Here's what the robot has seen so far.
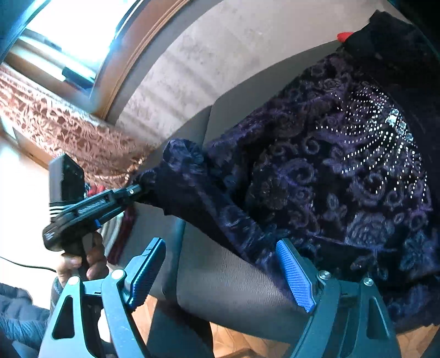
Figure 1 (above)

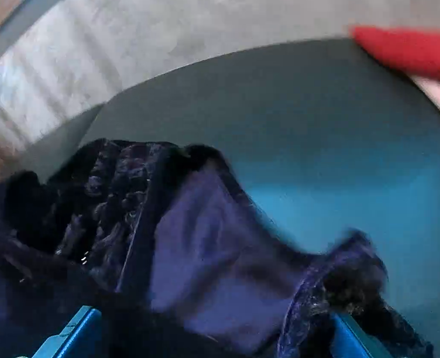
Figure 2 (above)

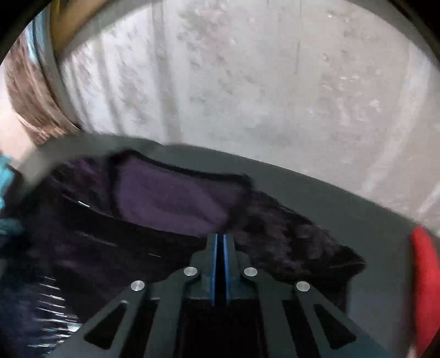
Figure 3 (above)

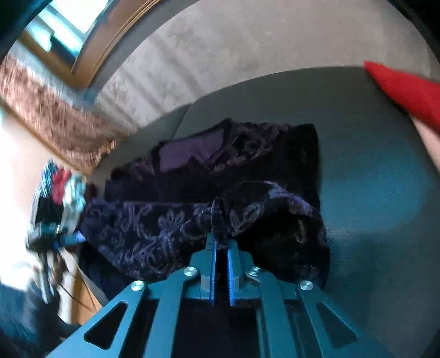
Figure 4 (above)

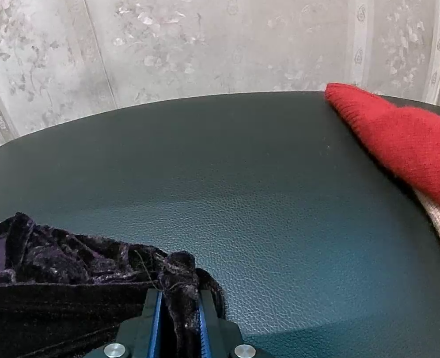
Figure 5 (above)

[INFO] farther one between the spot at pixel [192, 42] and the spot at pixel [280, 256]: spot at pixel [192, 42]
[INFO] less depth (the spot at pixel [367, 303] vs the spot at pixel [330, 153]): spot at pixel [367, 303]
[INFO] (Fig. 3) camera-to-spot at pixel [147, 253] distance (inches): 5.0
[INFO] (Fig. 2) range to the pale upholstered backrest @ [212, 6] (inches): 16.4
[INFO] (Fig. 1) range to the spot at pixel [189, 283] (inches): 8.5
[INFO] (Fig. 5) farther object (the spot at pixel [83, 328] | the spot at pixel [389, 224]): spot at pixel [389, 224]
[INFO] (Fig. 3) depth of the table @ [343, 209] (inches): 6.8
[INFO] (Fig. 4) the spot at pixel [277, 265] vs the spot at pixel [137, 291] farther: spot at pixel [277, 265]
